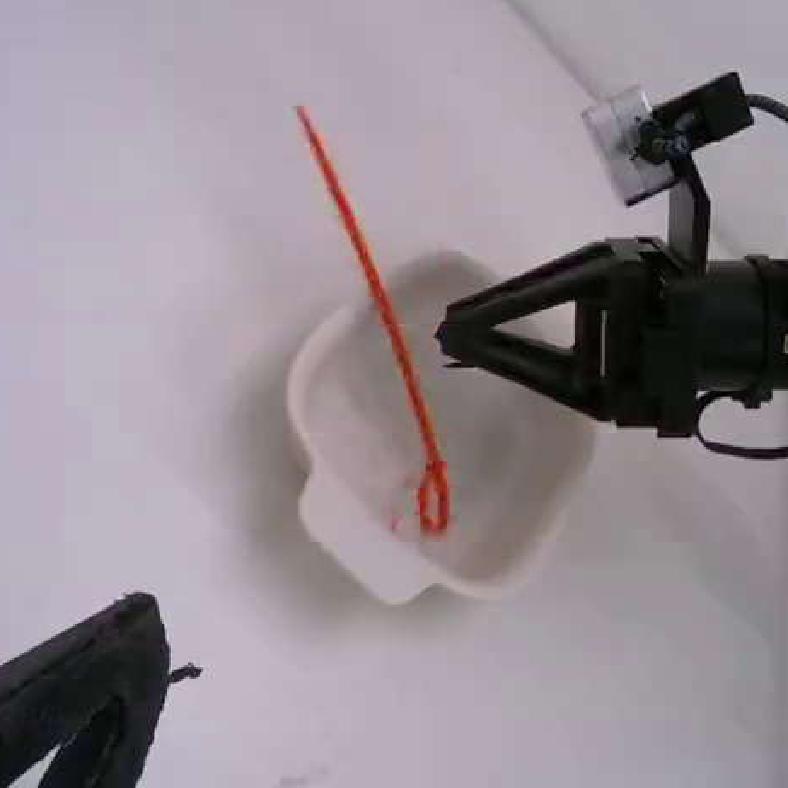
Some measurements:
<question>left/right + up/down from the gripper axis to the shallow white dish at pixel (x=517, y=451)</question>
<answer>0.6 inches right / 5.2 inches down</answer>
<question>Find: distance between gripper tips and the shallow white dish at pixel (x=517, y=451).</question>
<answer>Around 11.5 inches</answer>
